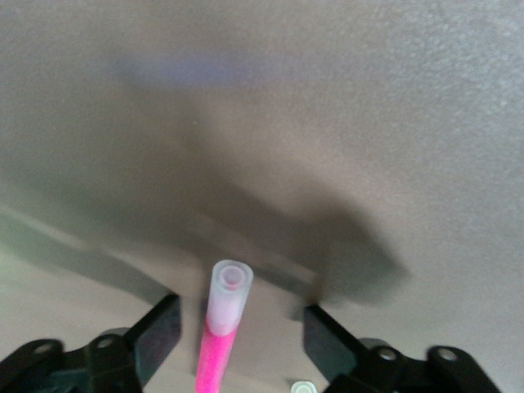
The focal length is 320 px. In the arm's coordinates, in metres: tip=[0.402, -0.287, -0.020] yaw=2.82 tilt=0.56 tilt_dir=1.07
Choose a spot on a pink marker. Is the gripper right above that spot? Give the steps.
Pink marker: at (220, 336)
Going straight down, the gripper lands at: (244, 320)
Error right in the picture: about -0.007 m
Error up in the picture: about 0.015 m (measured in the arm's xy plane; from this camera angle, the point appears below the landing spot)
Picture right, in the arm's axes = (cos(yaw), sin(yaw)) = (cos(2.82), sin(2.82)) = (-0.949, 0.316)
Picture up, in the arm's axes = (-sin(yaw), cos(yaw)) = (-0.316, -0.949)
Move = error right * picture right + error up * picture up = -0.007 * (-0.949, 0.316) + 0.015 * (-0.316, -0.949) = (0.002, -0.016) m
New position = tip + move = (0.402, -0.287) + (0.002, -0.016) = (0.404, -0.303) m
Length of the move = sqrt(0.002^2 + (-0.016)^2) = 0.016 m
Lined up (within 0.02 m)? 0.016 < 0.02, so yes
